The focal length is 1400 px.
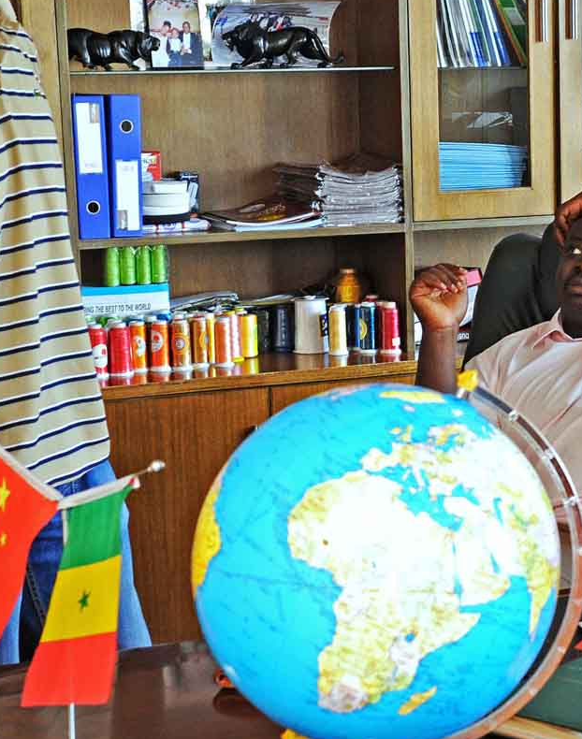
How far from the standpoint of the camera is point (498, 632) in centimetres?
96

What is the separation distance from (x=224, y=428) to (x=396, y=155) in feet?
2.80

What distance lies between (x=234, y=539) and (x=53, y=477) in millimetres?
1071

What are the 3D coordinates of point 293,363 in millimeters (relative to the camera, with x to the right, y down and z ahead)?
(6, -15, 3489)

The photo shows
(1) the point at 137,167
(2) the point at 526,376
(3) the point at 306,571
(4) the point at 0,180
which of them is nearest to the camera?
(3) the point at 306,571

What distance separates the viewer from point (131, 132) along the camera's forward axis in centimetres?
335

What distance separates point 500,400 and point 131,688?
1.97ft

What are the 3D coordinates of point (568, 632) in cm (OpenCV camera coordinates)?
(21, 20, 104)

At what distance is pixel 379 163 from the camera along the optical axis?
144 inches

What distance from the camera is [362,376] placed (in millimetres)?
3489

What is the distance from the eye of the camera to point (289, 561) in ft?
3.07

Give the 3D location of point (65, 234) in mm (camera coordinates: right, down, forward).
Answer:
(-324, -194, 2012)

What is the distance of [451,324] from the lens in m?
2.32

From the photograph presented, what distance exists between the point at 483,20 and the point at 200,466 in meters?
1.36

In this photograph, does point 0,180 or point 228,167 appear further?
point 228,167

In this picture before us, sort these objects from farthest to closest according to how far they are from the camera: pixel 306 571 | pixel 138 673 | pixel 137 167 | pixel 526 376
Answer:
1. pixel 137 167
2. pixel 526 376
3. pixel 138 673
4. pixel 306 571

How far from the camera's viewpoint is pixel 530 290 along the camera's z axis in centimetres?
283

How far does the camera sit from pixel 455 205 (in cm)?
361

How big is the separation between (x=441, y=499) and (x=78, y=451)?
3.84ft

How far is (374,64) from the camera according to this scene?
3.69m

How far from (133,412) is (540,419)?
3.53 feet

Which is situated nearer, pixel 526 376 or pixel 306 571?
pixel 306 571
